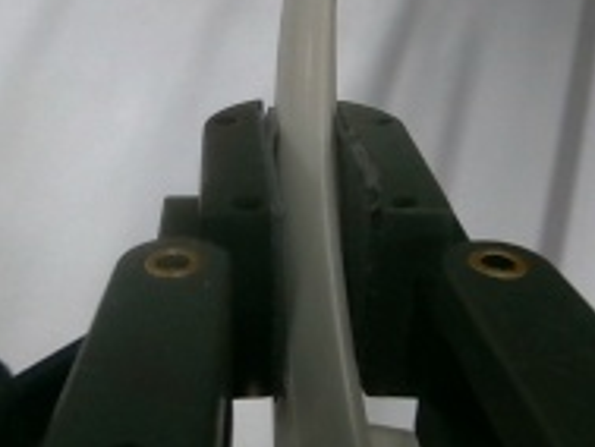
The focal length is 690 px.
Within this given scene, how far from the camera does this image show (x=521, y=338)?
0.227 ft

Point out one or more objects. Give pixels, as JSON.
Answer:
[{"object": "hanger", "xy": [306, 240]}]

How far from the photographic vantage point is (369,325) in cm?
9.0

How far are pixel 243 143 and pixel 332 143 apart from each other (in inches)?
0.54

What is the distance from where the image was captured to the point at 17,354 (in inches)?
9.55

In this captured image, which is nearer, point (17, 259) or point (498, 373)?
point (498, 373)

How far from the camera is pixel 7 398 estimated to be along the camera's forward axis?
0.206 ft

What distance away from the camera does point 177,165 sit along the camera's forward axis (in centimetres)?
27.6

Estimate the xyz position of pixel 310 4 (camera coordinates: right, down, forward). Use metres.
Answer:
(0.002, -0.038, 0.118)

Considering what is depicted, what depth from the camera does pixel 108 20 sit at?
29.2 centimetres

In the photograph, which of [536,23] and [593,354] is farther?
[536,23]

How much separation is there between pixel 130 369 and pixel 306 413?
28 mm

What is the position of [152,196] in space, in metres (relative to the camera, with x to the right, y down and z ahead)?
(-0.058, -0.011, 0.271)

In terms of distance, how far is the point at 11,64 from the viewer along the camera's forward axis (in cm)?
27.8

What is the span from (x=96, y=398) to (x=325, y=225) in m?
0.046

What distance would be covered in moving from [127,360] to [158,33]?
0.829 ft

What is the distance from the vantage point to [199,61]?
0.962 ft
